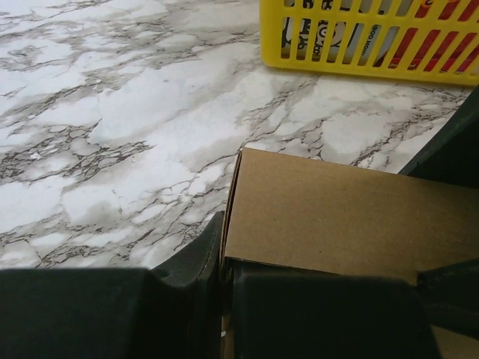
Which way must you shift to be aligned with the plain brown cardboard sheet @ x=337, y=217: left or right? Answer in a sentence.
Relative to the gripper, the plain brown cardboard sheet is on the right.
